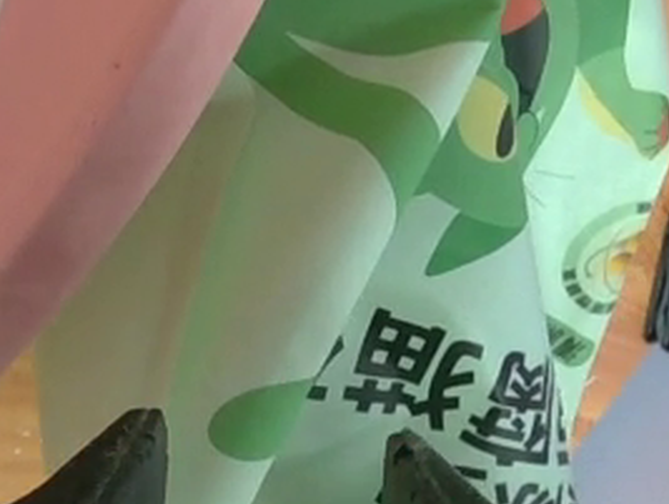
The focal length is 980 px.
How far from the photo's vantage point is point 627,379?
813 mm

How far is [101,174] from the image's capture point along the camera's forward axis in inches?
4.00

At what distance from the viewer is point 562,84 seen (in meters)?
0.234

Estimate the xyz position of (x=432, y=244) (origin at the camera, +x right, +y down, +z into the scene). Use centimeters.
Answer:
(1.8, -0.1, 18.5)

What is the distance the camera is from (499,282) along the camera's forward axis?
0.640 ft

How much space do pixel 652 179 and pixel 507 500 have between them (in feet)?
0.315

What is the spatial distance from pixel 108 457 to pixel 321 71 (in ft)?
0.256

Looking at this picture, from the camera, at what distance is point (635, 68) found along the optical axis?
0.239 metres

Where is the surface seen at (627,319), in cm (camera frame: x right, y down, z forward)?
(21.2, 5.0, 72.3)

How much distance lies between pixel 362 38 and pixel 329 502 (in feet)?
0.284

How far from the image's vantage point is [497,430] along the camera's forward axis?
0.203 meters

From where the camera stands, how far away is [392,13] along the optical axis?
0.547 ft

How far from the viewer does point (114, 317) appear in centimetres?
16.8

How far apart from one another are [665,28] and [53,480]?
0.191 metres

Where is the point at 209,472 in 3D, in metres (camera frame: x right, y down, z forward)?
(-0.019, 0.034, 0.148)

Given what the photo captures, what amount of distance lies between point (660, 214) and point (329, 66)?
1.715 feet

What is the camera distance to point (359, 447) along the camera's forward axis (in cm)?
18.9
